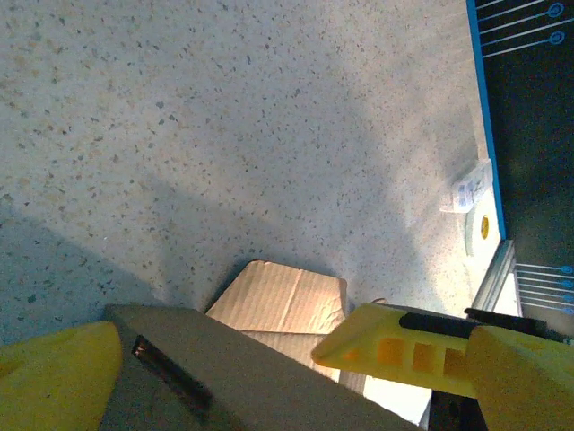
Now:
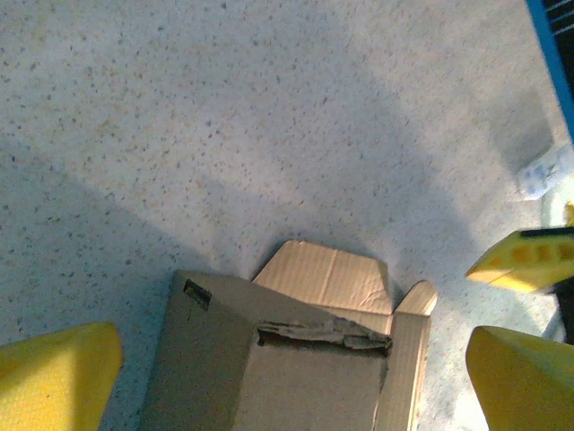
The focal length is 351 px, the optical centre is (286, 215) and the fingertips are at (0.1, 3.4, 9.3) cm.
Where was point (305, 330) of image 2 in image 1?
out of view
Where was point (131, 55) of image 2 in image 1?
out of view
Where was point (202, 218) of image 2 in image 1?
[145, 233]
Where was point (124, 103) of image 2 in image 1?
[33, 58]
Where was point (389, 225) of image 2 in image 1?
[349, 238]
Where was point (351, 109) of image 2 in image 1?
[322, 106]
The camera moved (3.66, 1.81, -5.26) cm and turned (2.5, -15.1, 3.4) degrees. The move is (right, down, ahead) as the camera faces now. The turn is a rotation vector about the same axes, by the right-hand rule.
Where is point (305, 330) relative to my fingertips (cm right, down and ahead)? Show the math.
In image 1: out of view, so can't triangulate
Depth ~ 10.3 cm
Right of the camera = (x - centre x) * depth / focal length = (305 - 286) * 10.3 / 351 = 0.6 cm
Down from the camera = (y - centre y) * depth / focal length = (330 - 215) * 10.3 / 351 = 3.4 cm
From the fingertips = (right, down, depth) - fingertips = (0.6, 3.4, 10.3) - (0.1, 3.4, 9.3) = (0.5, 0.0, 1.0) cm
Would closing now pinch that exact spot? maybe
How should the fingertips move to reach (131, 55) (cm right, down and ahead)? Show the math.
In image 1: out of view, so can't triangulate
Depth ~ 22.7 cm
Right of the camera ~ -10.2 cm
Down from the camera ~ -10.5 cm
From the fingertips = (right, down, depth) - fingertips = (-10.2, -10.5, 22.7) - (0.1, 3.4, 9.3) = (-10.3, -13.9, 13.4) cm
Would closing now pinch that exact spot? no
